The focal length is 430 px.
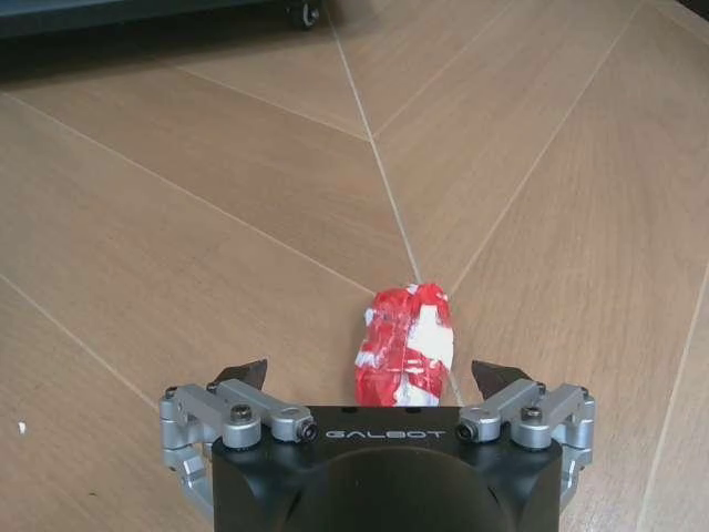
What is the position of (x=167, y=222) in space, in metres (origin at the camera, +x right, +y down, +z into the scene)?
(-0.140, -0.036, 0.335)

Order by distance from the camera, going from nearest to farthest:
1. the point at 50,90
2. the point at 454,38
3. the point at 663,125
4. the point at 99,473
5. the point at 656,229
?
the point at 99,473 → the point at 656,229 → the point at 663,125 → the point at 50,90 → the point at 454,38

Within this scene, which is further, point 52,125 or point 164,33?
point 164,33

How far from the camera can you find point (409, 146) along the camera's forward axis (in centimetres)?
38.5

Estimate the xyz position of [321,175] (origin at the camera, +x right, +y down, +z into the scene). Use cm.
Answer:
(-2.2, -7.8, 36.3)

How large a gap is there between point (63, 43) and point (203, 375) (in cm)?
47.8

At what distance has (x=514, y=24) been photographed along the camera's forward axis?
0.520m

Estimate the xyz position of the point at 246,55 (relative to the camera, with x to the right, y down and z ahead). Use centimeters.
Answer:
(-11.3, -23.7, 48.1)

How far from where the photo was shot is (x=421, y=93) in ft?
1.424

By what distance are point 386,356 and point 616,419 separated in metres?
0.135

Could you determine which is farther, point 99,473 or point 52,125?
point 52,125

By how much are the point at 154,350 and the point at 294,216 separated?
0.451 ft

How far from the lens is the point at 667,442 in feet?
0.765

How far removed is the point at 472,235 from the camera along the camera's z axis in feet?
1.058

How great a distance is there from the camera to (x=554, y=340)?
0.883ft

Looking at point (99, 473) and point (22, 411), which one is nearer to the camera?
point (99, 473)

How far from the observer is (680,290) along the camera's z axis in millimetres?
291

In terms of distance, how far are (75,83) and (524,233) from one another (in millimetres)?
473

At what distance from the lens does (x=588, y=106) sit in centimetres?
42.2

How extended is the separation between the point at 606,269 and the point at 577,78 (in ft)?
0.852

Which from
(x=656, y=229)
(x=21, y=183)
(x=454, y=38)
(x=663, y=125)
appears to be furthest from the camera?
(x=454, y=38)

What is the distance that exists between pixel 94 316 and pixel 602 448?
0.319 m

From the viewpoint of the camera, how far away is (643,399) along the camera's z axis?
24.7 centimetres
